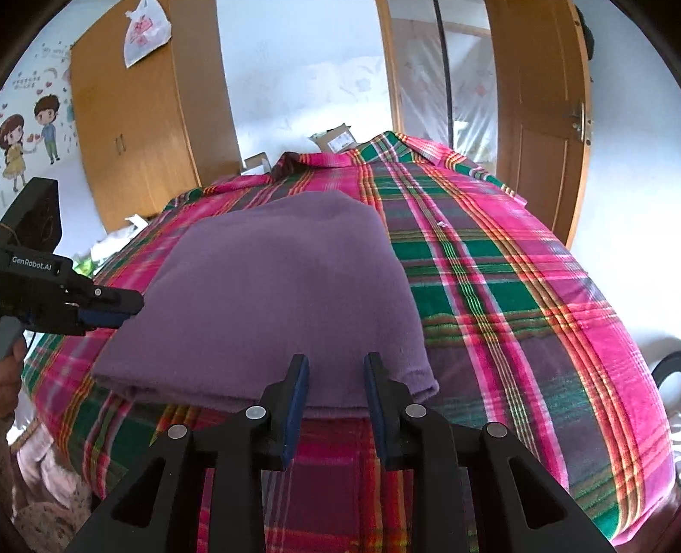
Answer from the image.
The 3D distance between the plaid cover located at (513,307) and the purple garment located at (277,294) comes to 18.0 cm.
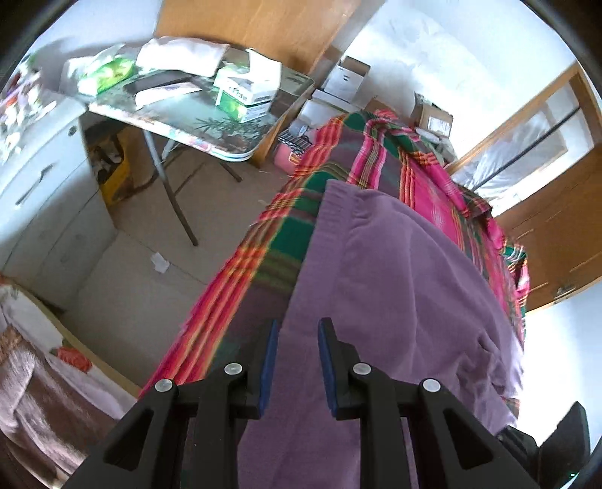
The 3D distance between the bright pink-and-green plaid blanket located at (286,211) and the folding table located at (226,143) comes to 26.3 cm.
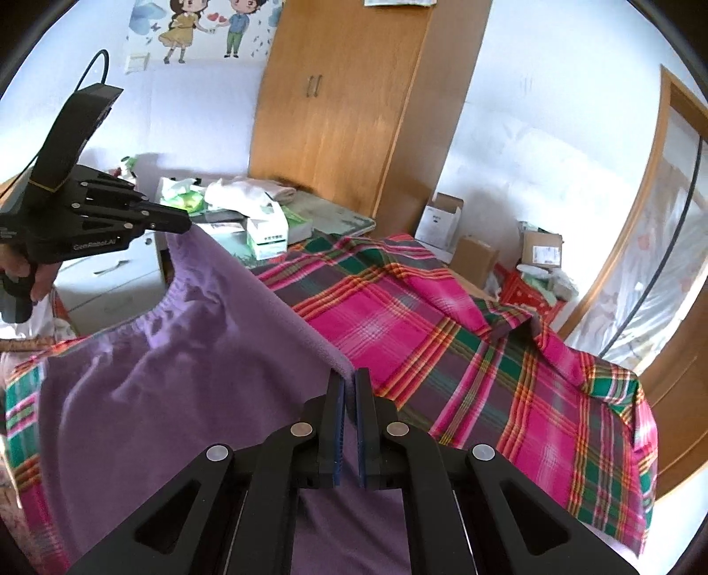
The 3D distance between pixel (370,405) and the soft purple fleece garment located at (177,389) comes to 18.2 cm.
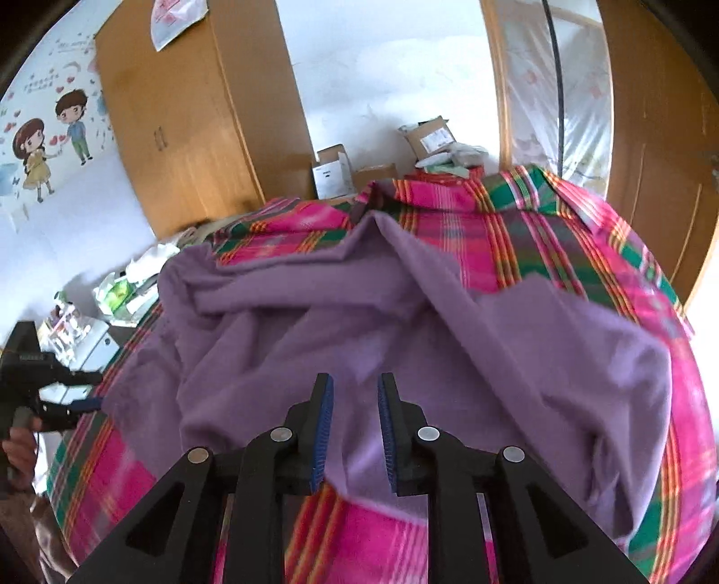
The 3D distance between the wooden wardrobe located at (179,117) and the purple garment located at (341,323) comes to 116.0 cm.
